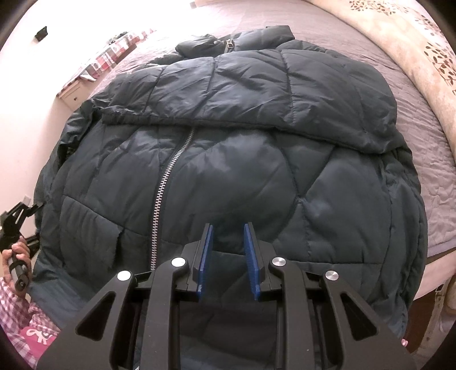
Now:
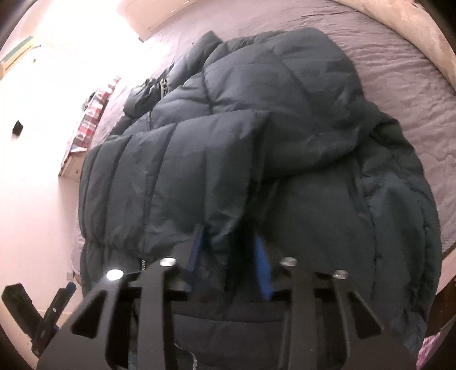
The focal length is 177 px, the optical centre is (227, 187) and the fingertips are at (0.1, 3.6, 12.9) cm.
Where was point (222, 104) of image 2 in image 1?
[299, 78]
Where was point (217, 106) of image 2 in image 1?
[294, 77]
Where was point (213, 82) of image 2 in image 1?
[292, 60]
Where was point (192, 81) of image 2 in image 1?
[269, 52]
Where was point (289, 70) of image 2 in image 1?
[352, 84]
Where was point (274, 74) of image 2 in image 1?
[343, 81]
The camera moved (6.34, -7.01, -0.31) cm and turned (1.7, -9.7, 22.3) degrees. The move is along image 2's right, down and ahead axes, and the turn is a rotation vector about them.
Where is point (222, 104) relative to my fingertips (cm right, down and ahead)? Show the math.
Same point in image 1: (299, 78)
Lens distortion: too large to triangulate
Depth ≈ 16.2 cm
Right of the camera ≈ -0.5 cm
Down from the camera ≈ -8.2 cm
Offset = (right, down, depth) - fingertips = (-0.5, -8.2, 16.2) - (0.1, 3.6, 12.9) = (-0.6, -11.8, 3.3) cm
Between the fingers? no
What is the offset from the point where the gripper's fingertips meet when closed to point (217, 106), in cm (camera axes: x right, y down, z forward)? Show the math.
Same point in image 1: (294, 77)
Lens distortion: too large to triangulate
Depth ≈ 16.5 cm
Right of the camera ≈ -1.0 cm
Down from the camera ≈ -8.2 cm
Offset = (right, down, depth) - fingertips = (-1.0, -8.2, 16.5) - (0.1, 3.6, 12.9) = (-1.1, -11.8, 3.6) cm
Between the fingers? no
